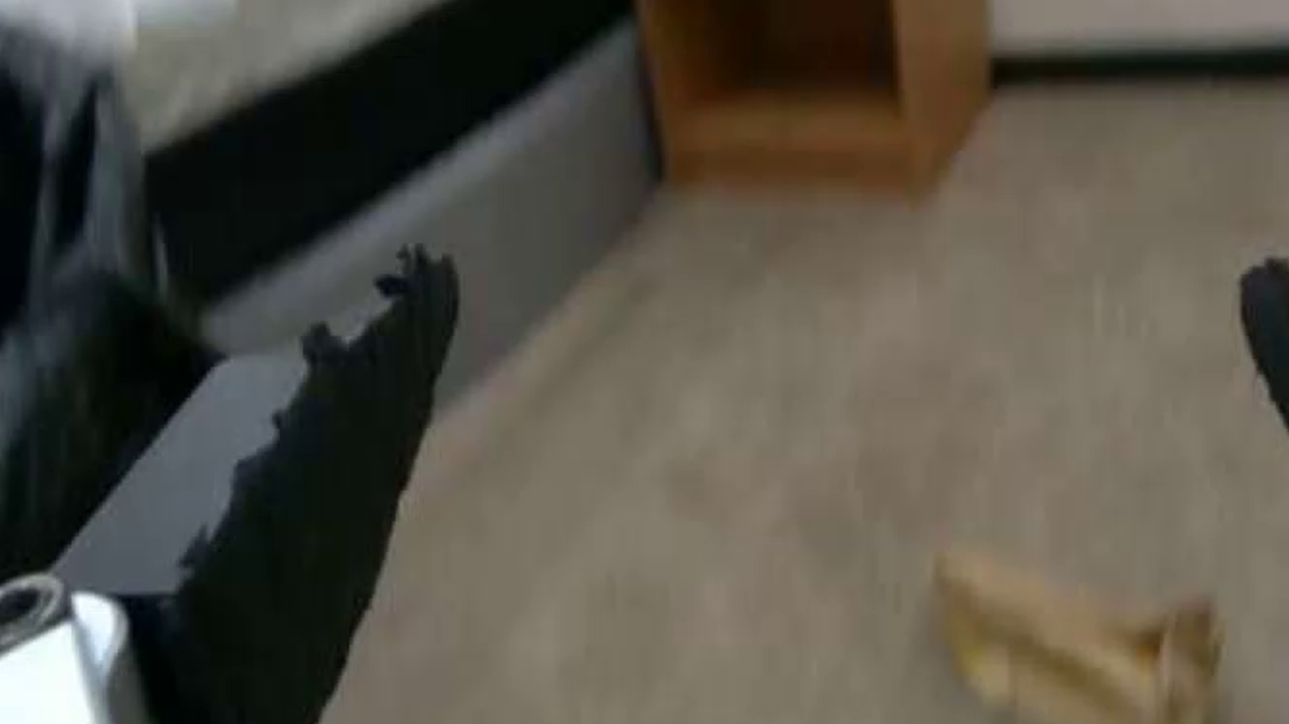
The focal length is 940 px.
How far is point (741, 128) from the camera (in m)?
1.35
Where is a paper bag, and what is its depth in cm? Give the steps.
Location: (1085, 657)
Opposite edges: (940, 631), (1217, 692)
Size in the image = sqrt((1217 - 940)**2 + (692 - 631)**2) = 284 px
Real size ~ 17.7 cm
Depth = focal length * real size / size in the image = 940 * 17.7 / 284 = 58.6 cm
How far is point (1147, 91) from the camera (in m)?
1.33
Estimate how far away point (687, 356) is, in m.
1.05
